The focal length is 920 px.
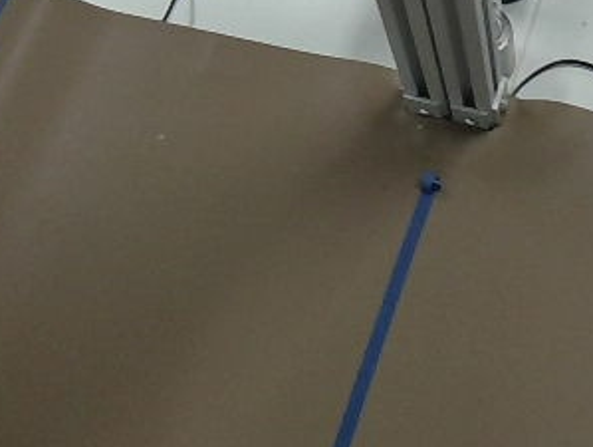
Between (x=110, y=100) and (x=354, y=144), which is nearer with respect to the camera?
(x=354, y=144)

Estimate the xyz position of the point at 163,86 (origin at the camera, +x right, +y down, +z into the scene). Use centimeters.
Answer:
(-10.0, -10.4, 70.2)

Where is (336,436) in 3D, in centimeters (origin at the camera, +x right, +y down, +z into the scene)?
(2.5, 12.9, 56.9)

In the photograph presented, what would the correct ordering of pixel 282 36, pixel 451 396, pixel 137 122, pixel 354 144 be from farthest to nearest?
pixel 282 36, pixel 137 122, pixel 354 144, pixel 451 396

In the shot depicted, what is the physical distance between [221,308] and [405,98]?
18.7 cm

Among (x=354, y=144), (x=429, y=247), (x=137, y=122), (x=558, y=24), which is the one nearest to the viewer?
(x=429, y=247)

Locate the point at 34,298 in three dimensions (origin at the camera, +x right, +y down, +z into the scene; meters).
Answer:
(-0.180, 0.051, 0.662)

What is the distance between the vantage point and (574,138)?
59.7 centimetres

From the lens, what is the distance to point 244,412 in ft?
1.937

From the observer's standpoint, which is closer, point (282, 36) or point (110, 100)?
point (110, 100)

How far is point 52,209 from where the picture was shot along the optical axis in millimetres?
687

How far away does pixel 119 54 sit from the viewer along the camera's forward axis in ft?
2.378

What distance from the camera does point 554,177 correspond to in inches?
23.29

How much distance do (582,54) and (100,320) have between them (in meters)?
0.430

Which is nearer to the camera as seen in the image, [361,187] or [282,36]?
[361,187]

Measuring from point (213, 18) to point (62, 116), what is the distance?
0.637 ft

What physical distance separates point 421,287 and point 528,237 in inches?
3.00

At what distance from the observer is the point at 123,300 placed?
64.3cm

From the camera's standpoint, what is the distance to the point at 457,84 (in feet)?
1.884

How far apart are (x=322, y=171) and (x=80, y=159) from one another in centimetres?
18.7

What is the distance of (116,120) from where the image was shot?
2.304 ft

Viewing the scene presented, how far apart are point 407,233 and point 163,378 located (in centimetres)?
18.4

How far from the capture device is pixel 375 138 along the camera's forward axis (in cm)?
63.7
